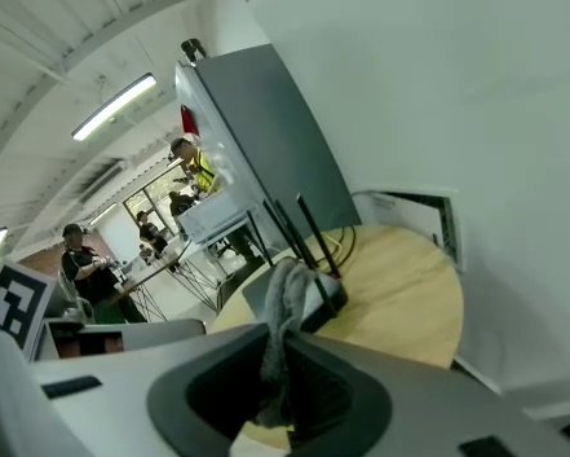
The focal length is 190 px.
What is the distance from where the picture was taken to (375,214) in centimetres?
63.2

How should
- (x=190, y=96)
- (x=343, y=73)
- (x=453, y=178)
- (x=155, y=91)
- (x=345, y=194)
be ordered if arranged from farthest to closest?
(x=155, y=91), (x=345, y=194), (x=190, y=96), (x=343, y=73), (x=453, y=178)

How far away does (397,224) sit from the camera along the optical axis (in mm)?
528

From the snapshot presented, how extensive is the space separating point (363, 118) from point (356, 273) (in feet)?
1.287

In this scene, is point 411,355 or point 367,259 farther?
point 367,259

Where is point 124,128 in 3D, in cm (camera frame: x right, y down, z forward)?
(-280.9, -175.1, 258.5)

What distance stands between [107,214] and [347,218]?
4954 mm

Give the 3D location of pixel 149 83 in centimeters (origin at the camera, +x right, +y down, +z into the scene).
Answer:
(-151.9, -163.5, 159.9)

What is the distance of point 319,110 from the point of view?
589 mm

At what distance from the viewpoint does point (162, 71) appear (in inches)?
80.10

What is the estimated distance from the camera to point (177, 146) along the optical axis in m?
1.820

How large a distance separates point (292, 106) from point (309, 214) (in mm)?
625

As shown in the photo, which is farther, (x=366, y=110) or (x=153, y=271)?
(x=153, y=271)

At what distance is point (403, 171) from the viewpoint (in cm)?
43.3

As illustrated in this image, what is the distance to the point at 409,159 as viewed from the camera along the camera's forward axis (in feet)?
1.305

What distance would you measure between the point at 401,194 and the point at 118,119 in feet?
12.829

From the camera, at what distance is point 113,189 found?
340.9 cm

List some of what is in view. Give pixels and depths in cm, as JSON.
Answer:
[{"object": "grey cloth", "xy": [282, 311], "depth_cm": 10.7}, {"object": "router", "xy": [321, 291], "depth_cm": 31.7}]
